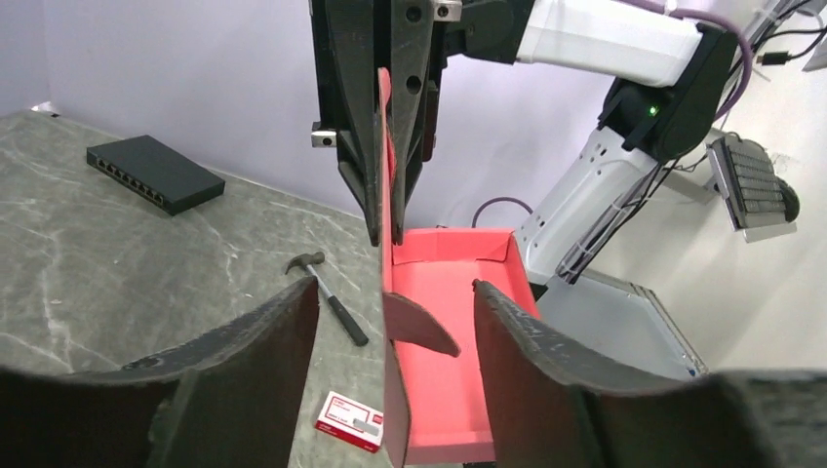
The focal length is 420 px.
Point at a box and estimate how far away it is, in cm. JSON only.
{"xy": [348, 419], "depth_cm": 43.2}
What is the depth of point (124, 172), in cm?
58.7
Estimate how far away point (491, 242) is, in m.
0.261
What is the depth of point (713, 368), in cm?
146.1
